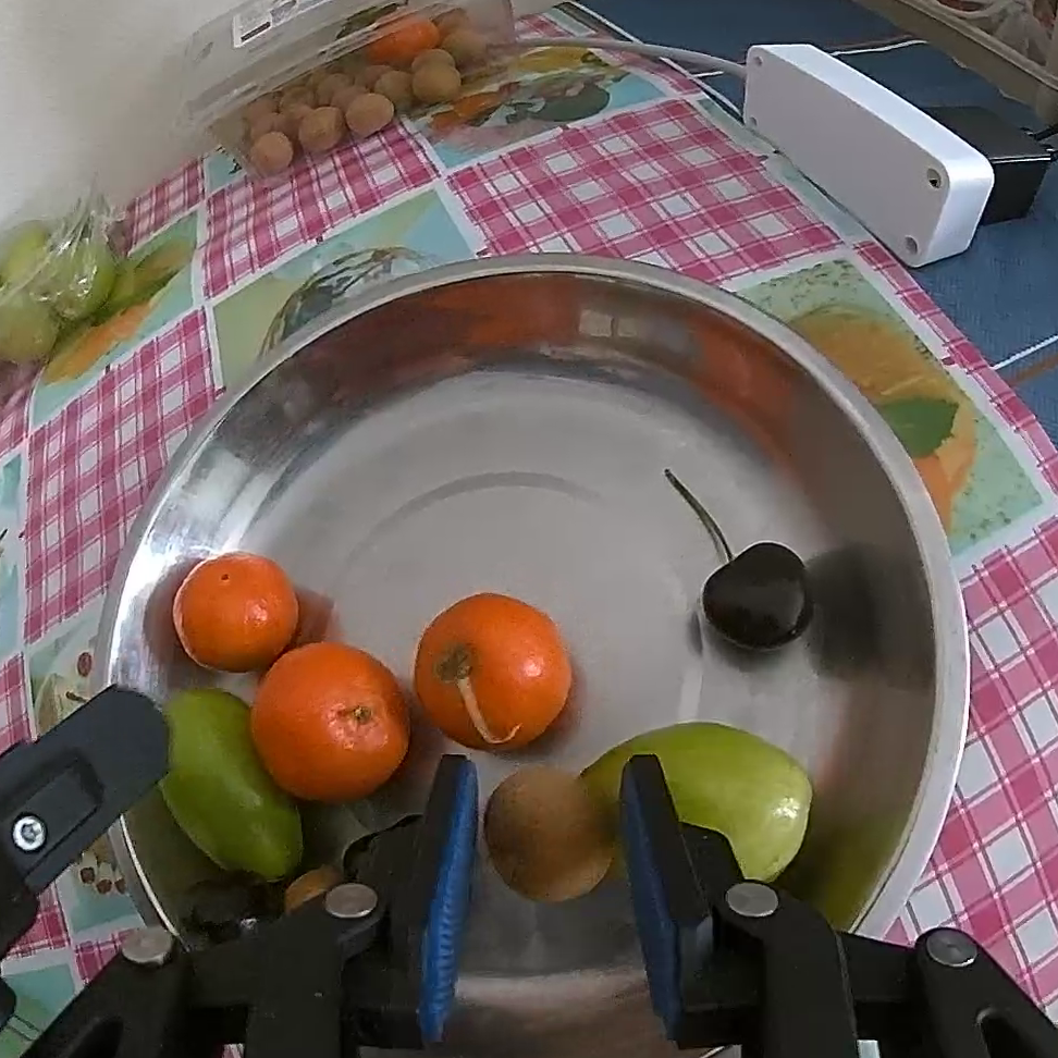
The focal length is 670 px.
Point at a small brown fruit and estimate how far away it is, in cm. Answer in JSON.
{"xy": [546, 837], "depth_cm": 11.6}
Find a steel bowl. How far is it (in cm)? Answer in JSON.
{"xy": [503, 445], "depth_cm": 19.7}
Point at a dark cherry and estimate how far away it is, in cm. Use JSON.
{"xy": [759, 592], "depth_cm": 14.9}
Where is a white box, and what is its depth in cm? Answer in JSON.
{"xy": [862, 146], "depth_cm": 17.8}
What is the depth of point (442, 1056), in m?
0.13
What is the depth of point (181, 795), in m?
0.15
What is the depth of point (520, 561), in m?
0.19
